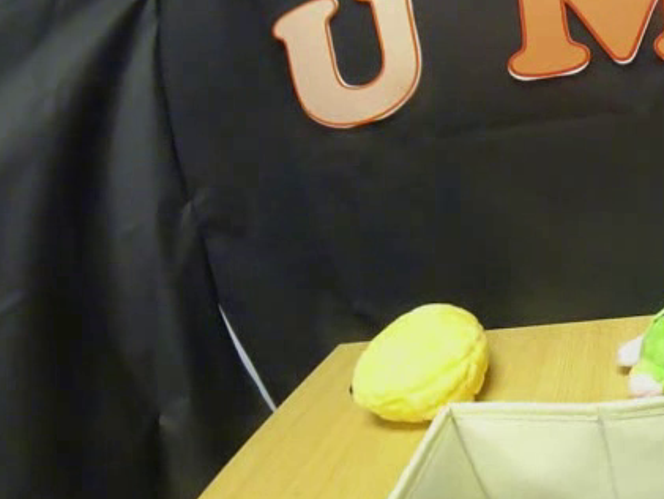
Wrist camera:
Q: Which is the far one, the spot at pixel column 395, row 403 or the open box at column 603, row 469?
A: the spot at pixel column 395, row 403
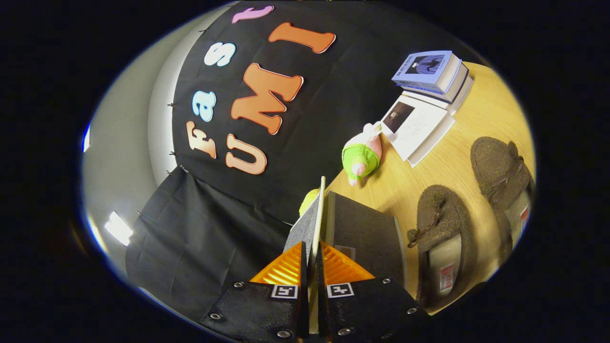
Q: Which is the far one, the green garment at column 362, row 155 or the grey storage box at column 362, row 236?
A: the green garment
